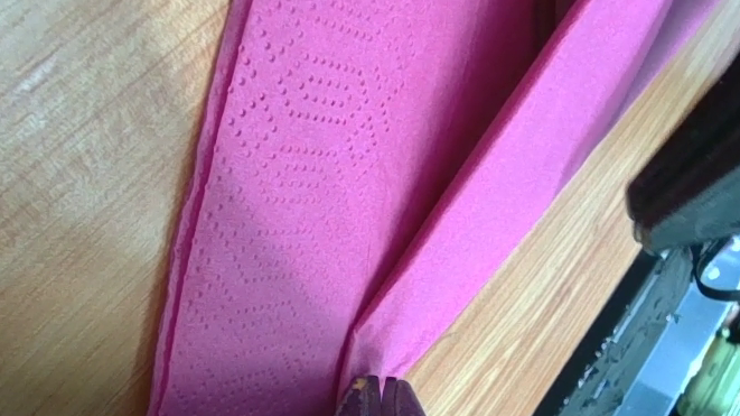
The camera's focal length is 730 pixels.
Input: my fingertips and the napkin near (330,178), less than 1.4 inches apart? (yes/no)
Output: No.
